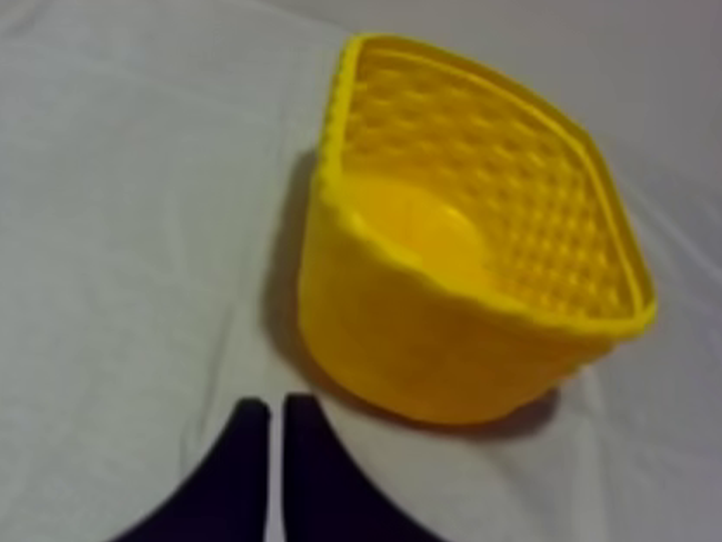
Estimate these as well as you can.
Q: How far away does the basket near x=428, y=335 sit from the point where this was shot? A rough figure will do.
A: about 11 in
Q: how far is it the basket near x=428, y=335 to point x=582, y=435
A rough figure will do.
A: about 6 in
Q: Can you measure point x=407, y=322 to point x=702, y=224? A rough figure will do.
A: about 20 in
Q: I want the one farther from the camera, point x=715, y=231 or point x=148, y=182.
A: point x=715, y=231
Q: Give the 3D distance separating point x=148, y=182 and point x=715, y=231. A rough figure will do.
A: about 23 in
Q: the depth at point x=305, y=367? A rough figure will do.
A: about 13 in
